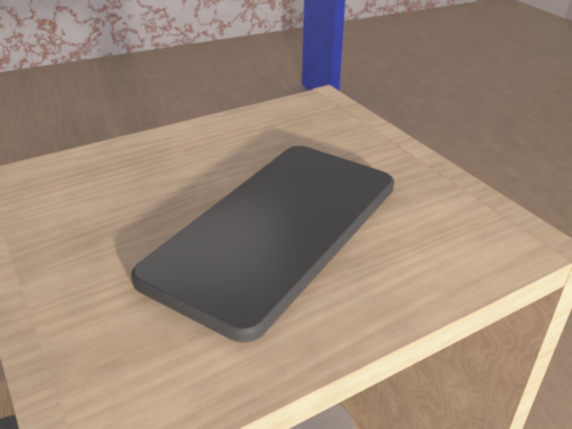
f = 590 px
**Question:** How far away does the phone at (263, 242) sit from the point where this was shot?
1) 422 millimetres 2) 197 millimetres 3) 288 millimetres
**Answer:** 3) 288 millimetres

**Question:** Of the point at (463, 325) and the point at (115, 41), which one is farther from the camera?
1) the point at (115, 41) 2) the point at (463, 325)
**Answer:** 1) the point at (115, 41)

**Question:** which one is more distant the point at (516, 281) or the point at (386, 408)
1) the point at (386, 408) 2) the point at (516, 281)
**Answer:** 1) the point at (386, 408)

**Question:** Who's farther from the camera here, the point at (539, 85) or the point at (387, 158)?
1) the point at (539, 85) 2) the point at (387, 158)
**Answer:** 1) the point at (539, 85)

